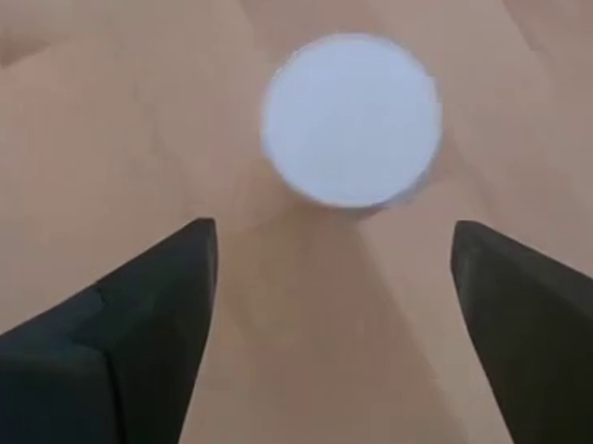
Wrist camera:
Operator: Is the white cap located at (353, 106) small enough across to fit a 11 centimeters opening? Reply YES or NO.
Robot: YES
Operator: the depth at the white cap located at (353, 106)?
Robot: About 146 millimeters.
